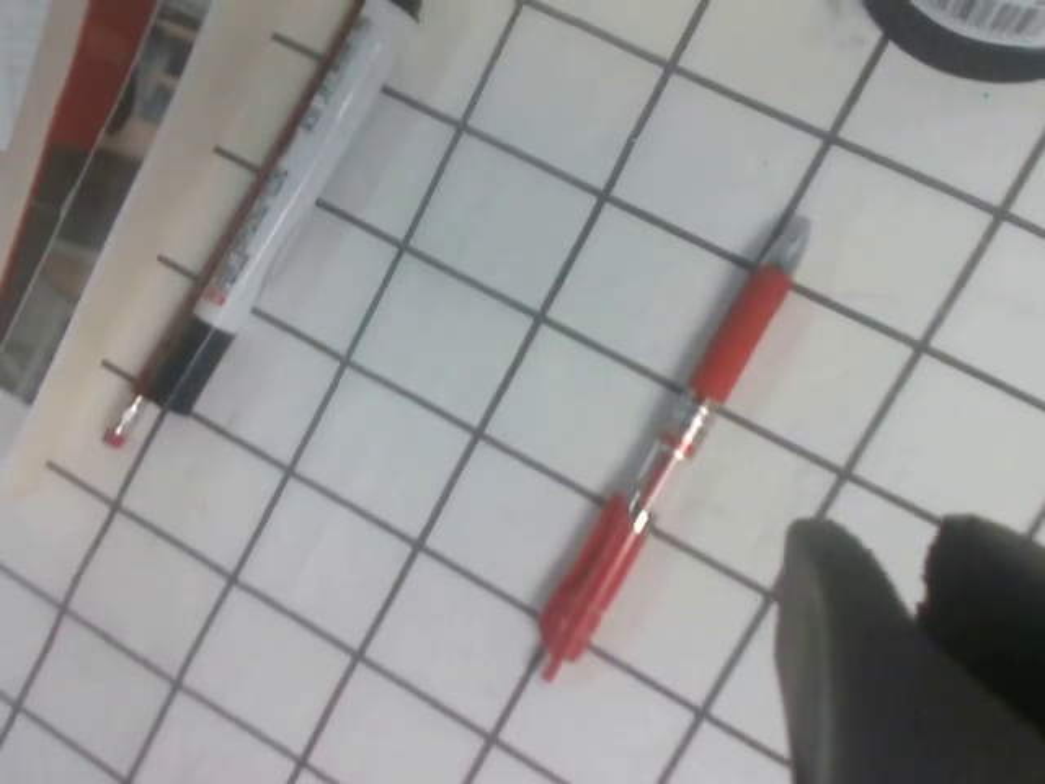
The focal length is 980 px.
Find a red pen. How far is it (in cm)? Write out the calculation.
Pixel: (670, 441)
Edge pixels: (547, 659), (801, 217)
Apparent span = √((801 - 547)² + (659 - 217)²) = 510 px
Physical span ≈ 14.5 cm
Distance = focal length · physical span / apparent span = 980 · 14.5 / 510 = 27.9 cm
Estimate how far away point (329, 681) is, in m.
0.311
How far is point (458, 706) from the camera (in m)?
0.301
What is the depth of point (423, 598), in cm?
30.4
